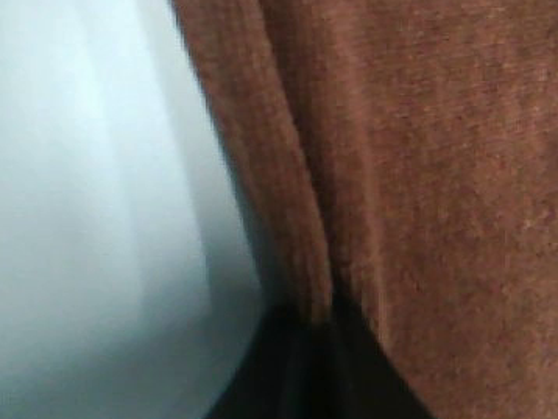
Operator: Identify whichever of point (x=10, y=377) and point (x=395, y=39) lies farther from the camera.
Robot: point (x=395, y=39)
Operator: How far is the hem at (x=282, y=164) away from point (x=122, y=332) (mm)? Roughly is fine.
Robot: 33
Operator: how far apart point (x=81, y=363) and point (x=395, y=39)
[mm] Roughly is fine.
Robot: 69
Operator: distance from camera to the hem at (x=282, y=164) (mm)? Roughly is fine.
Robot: 112
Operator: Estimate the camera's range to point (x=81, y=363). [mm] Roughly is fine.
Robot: 107
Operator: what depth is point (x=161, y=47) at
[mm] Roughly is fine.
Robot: 104
